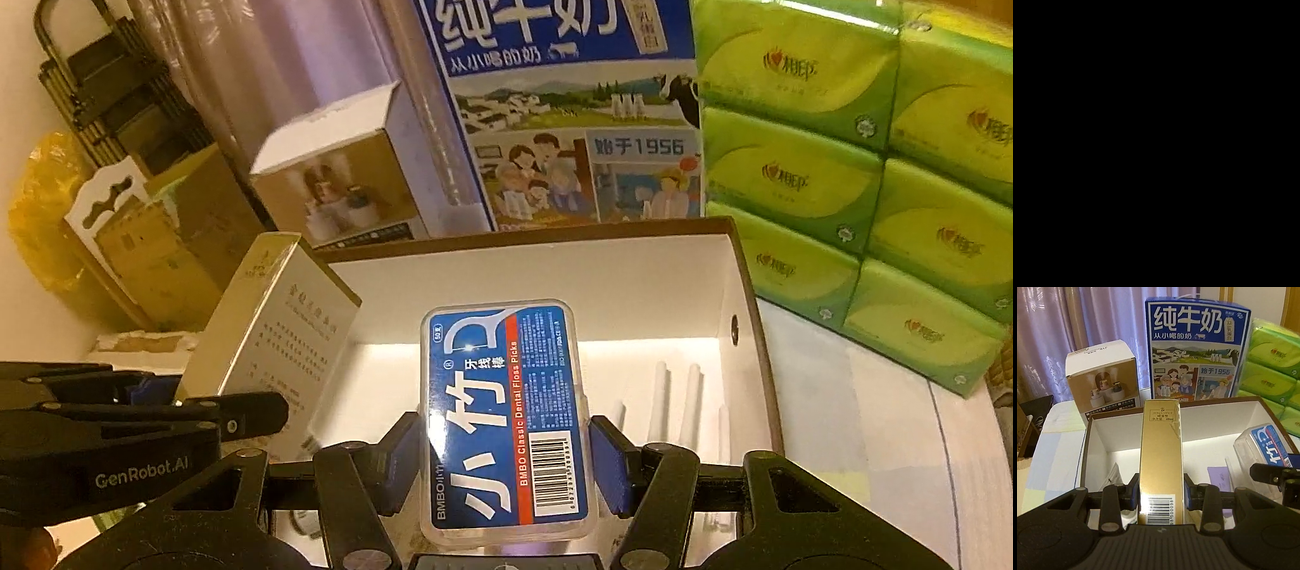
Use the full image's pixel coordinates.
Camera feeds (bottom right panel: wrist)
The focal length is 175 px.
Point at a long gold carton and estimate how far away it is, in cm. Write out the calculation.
Position in the image: (1160, 450)
Endpoints: (1140, 461), (1182, 462)
Span in pixels = sqrt((1182 - 1140)^2 + (462 - 461)^2) = 42 px
Real span: about 3.3 cm
Depth = focal length * real span / span in pixels = 175 * 3.3 / 42 = 13.8 cm
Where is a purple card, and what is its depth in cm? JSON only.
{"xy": [1219, 475], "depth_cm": 32.7}
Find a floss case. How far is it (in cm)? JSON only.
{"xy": [1264, 445], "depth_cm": 16.3}
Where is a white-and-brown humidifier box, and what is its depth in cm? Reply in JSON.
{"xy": [1102, 377], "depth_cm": 29.1}
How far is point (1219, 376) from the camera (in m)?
0.40
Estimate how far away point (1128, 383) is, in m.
0.33
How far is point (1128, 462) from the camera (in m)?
0.36
